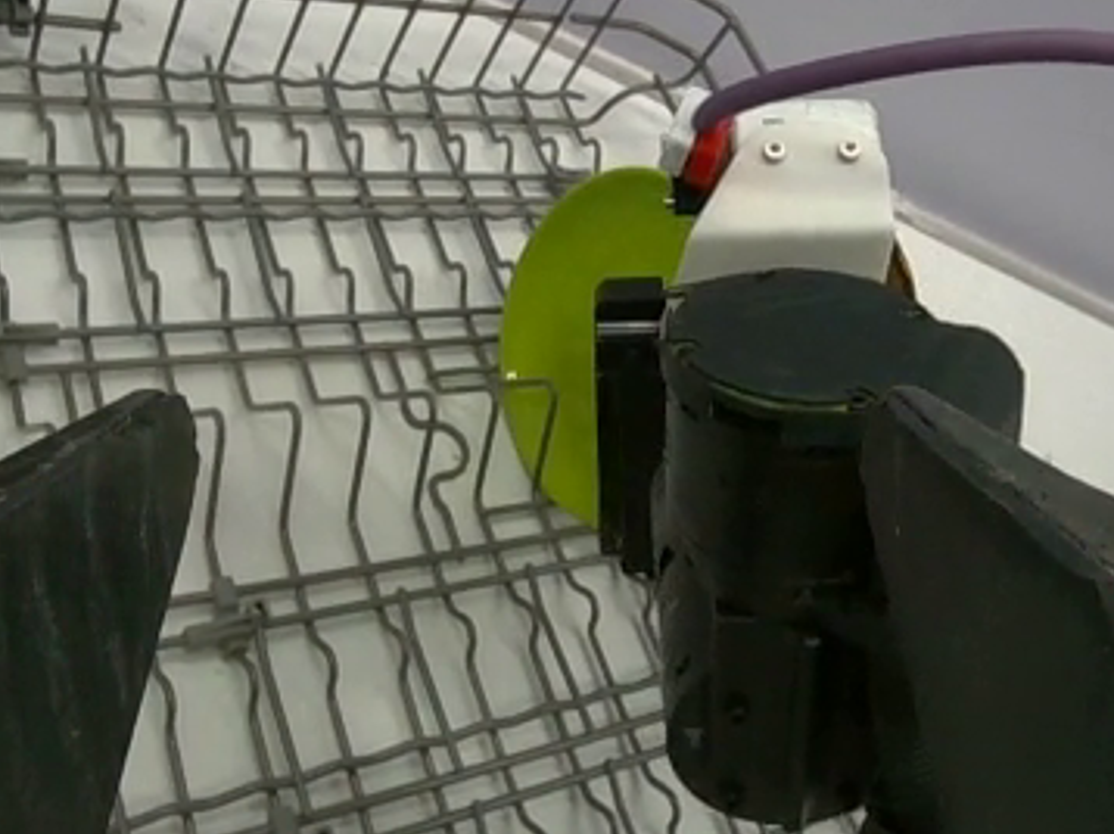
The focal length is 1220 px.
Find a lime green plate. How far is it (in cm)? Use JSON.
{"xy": [611, 231], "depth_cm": 51.6}
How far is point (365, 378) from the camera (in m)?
0.529
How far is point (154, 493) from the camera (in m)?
0.136
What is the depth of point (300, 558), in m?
0.461
